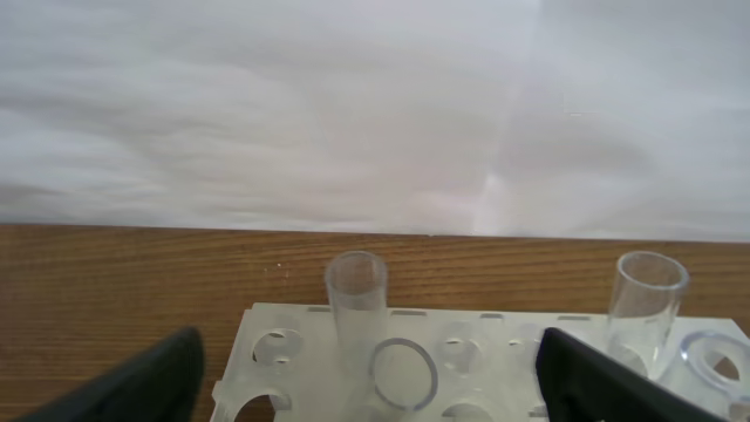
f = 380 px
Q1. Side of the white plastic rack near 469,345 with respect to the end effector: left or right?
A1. Right.

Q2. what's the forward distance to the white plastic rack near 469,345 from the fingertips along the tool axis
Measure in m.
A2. 0.03 m.

